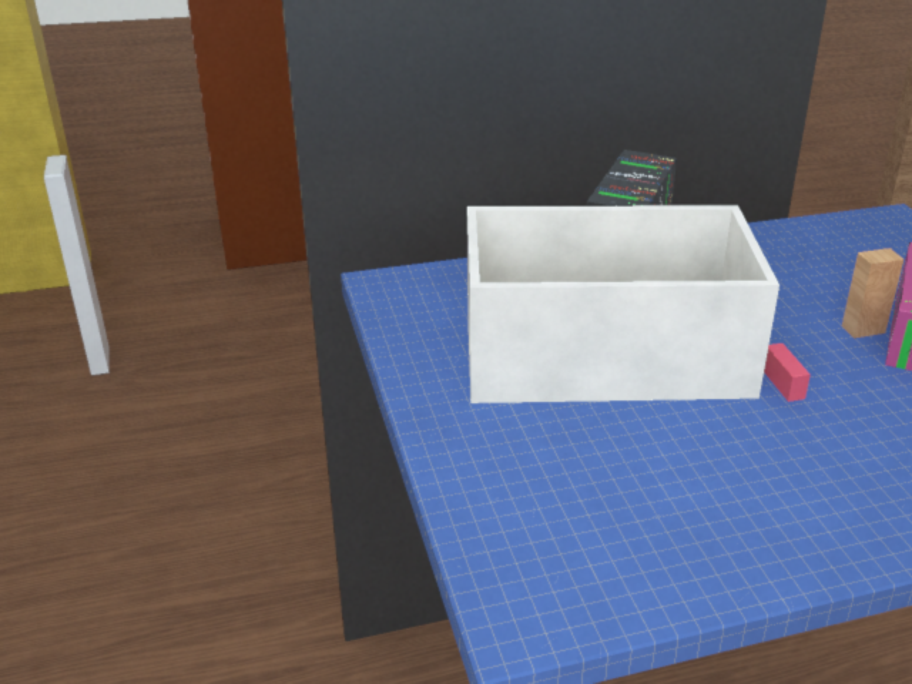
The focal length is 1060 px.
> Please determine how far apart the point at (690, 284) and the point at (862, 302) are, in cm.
24.4
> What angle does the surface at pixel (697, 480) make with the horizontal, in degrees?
0
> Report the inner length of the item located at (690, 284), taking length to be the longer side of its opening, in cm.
26.0
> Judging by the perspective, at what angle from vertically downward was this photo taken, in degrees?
57
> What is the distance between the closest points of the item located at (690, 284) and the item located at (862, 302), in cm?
12.1
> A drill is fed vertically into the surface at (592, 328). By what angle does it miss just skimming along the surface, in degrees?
0
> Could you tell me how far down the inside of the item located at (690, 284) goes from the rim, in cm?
11.7
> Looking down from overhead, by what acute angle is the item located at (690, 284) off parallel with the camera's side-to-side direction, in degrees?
0
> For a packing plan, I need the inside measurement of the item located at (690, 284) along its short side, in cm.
14.5
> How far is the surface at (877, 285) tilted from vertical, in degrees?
0
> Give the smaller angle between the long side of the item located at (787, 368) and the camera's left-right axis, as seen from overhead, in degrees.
77
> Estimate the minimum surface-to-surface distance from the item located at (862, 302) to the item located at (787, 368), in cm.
10.8
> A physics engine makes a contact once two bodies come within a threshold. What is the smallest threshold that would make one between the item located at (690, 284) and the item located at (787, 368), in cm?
1.5
